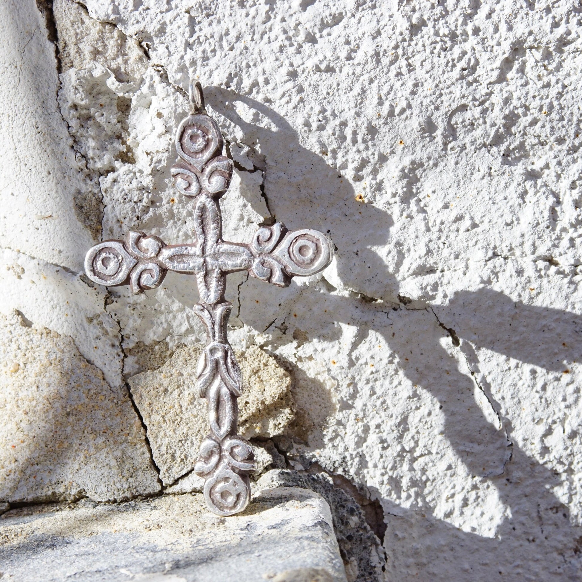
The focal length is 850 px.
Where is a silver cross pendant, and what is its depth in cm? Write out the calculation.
Position in the image: (210, 277)
Edges: (195, 85), (230, 513)
Size in pixels = sqrt((230 - 195)^2 + (513 - 85)^2) = 429 px
Actual size ≈ 7.2 cm
Distance = focal length * actual size / size in pixels = 850 * 7.2 / 429 = 14.3 cm
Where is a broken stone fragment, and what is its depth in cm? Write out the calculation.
Position in the image: (191, 414)
Edges: (144, 422), (290, 386)
Size in pixels = sqrt((290 - 144)^2 + (422 - 386)^2) = 150 px
Actual size ≈ 2.8 cm
Distance = focal length * actual size / size in pixels = 850 * 2.8 / 150 = 15.9 cm
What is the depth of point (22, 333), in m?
0.157
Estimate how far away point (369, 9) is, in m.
0.148
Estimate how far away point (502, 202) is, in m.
0.151
